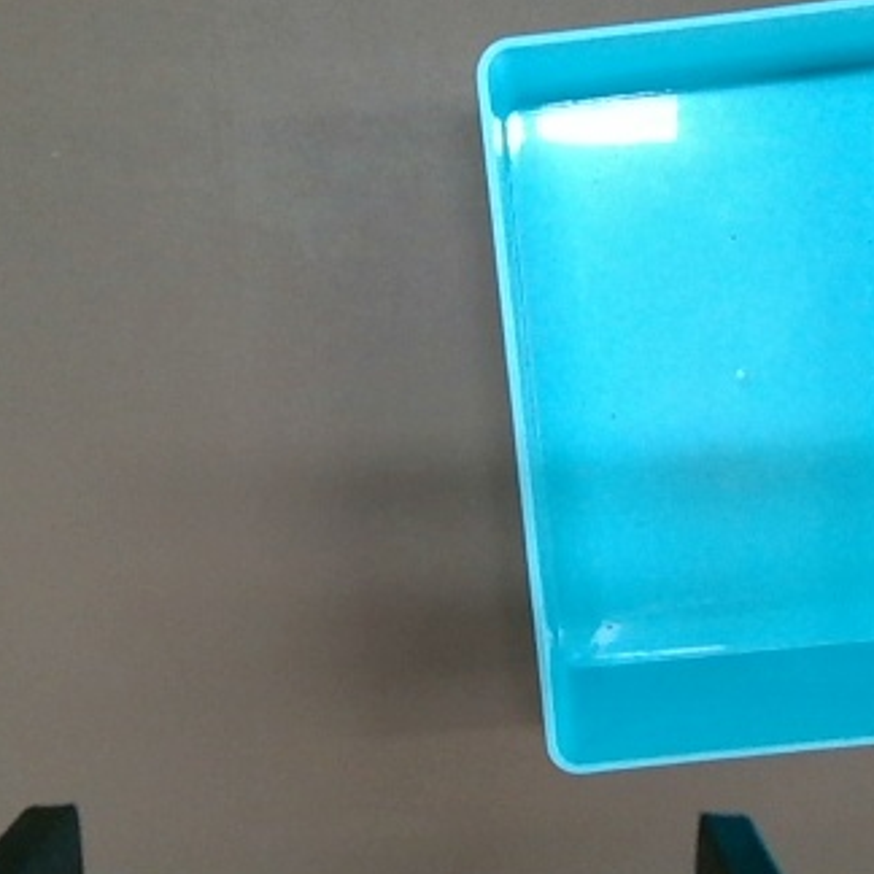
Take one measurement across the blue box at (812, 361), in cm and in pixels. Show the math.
Physical size ≈ 31.8 cm
Opposite edges: (776, 10), (852, 742)
Size in the image = sqrt((852 - 776)^2 + (742 - 10)^2) = 736 px
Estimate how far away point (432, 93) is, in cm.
51.8
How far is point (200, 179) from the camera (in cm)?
52.9
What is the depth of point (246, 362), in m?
0.54
